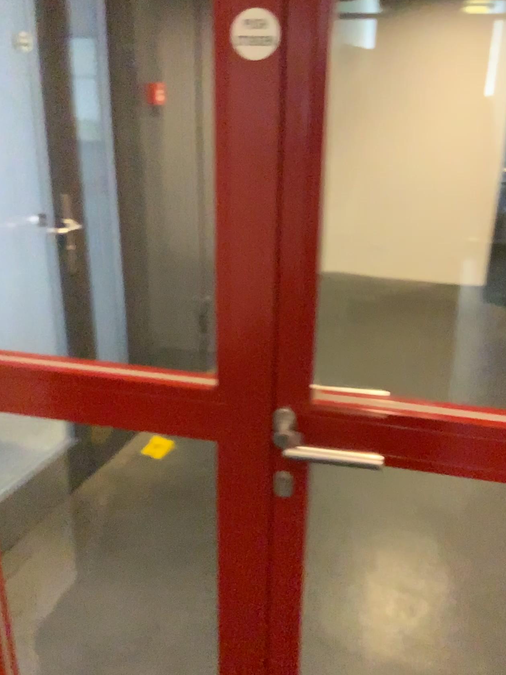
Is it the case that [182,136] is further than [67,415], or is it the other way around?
[182,136]

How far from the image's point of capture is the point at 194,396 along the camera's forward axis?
3.39ft

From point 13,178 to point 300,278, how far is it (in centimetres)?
108

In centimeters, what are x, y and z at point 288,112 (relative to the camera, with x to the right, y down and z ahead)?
(4, -29, 83)

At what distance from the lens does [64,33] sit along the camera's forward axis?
2223 millimetres

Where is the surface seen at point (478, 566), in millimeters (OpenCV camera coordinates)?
(780, 791, 2255)

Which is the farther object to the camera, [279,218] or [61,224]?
[61,224]

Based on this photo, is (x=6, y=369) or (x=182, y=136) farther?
(x=182, y=136)

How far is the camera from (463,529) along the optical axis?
2.44 m

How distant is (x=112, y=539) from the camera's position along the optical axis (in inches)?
92.8

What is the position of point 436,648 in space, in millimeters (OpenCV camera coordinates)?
(539, 914, 1923)

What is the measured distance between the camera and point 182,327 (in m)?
3.05

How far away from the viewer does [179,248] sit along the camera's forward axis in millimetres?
2933

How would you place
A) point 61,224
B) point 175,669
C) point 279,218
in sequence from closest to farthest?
point 279,218
point 175,669
point 61,224

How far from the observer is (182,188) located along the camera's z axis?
2843 millimetres

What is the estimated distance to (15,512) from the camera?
191cm

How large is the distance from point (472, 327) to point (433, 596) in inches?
102

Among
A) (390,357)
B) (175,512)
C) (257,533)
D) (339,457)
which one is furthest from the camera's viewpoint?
(390,357)

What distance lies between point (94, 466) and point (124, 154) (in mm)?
1332

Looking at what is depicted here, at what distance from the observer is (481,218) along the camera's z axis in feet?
6.13

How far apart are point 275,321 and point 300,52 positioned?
0.36 m

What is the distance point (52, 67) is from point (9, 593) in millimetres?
1720

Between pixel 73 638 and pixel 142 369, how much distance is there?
49.4 inches
